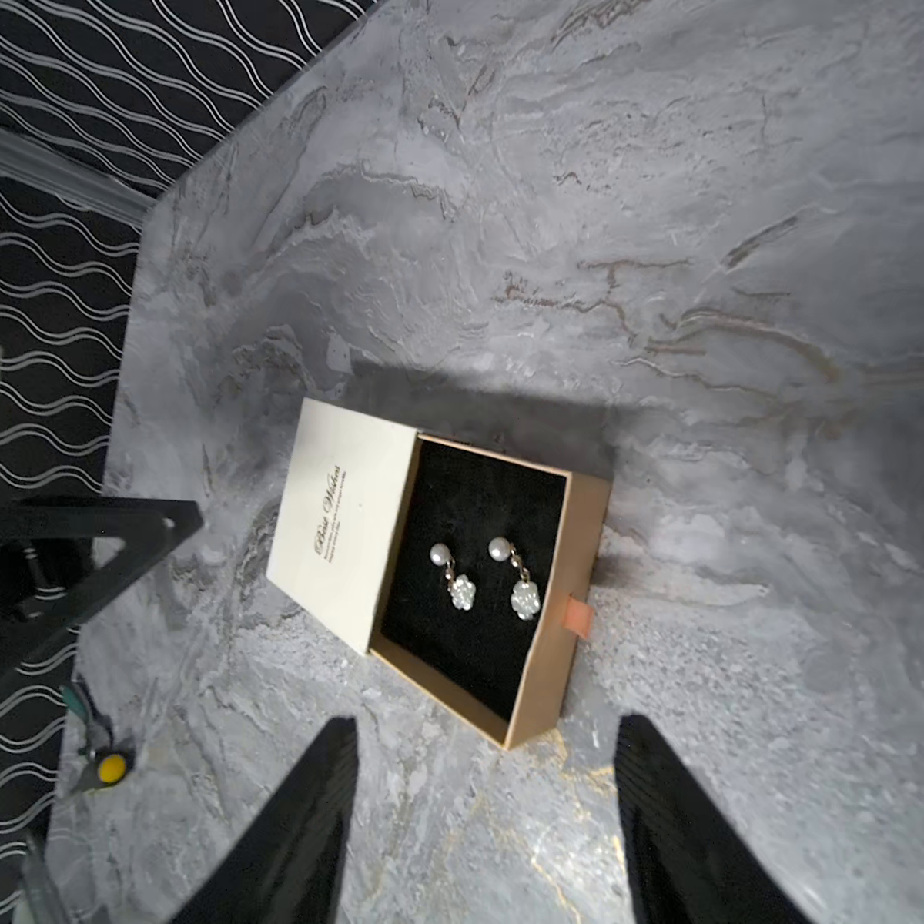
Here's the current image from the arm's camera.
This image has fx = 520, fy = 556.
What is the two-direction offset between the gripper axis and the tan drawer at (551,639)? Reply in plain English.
The alignment correction needed for the tan drawer at (551,639) in the gripper's own frame is 1.9 cm right and 4.2 cm down.
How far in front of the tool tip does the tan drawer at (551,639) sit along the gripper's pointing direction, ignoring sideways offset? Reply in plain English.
For the fingertips to be even with the tan drawer, the arm must advance 6.7 cm.
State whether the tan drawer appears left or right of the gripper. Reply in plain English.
With respect to the fingers, the tan drawer is located on the right.
